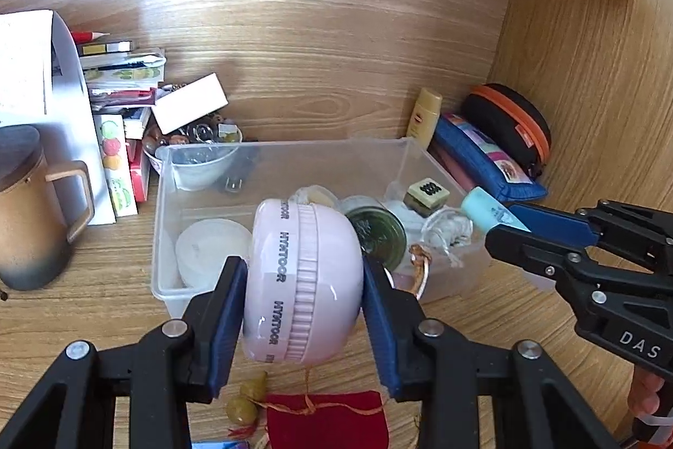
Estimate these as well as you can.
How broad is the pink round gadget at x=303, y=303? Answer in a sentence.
To grasp the pink round gadget at x=303, y=303, the gripper must open about 1.4 inches.

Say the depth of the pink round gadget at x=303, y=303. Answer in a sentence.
The camera sees the pink round gadget at x=303, y=303 at a depth of 3.7 inches.

